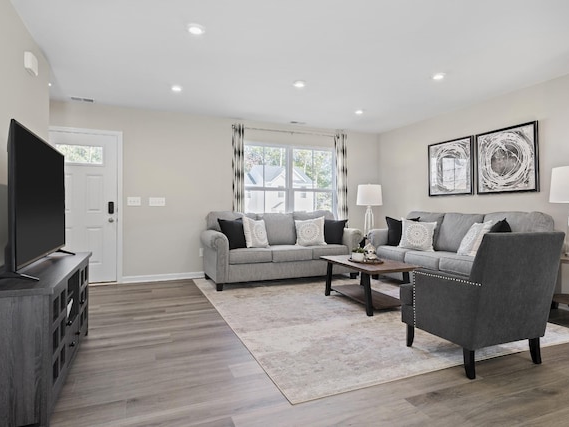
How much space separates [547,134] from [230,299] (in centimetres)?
393

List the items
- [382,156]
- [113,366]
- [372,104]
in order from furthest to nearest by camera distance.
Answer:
[382,156]
[372,104]
[113,366]

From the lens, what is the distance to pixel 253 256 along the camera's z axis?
4658 mm

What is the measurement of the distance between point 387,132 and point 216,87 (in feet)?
11.4

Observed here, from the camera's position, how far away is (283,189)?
605 centimetres

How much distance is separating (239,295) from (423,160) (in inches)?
139

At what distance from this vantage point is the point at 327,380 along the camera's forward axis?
2.12 metres

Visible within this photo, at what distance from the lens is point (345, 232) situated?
5.40 m

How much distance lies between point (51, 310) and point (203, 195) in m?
3.79

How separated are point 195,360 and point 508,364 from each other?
6.75ft

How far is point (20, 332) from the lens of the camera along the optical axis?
165 centimetres

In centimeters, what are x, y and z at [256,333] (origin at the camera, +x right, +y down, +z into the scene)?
(-23, 98, 296)

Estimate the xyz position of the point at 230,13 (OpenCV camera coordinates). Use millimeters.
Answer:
(-385, -1431, 2605)

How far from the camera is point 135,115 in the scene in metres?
5.13

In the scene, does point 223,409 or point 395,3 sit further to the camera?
point 395,3

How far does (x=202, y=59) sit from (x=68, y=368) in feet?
8.87

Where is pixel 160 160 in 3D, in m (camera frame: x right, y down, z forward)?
(-1.77, -0.76, 5.25)

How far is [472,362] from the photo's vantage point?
2.12 metres

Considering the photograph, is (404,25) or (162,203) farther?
(162,203)

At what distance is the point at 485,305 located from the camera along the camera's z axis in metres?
2.06

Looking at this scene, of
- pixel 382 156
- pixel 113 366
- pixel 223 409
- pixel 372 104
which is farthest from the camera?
pixel 382 156

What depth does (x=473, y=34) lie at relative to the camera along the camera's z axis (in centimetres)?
284
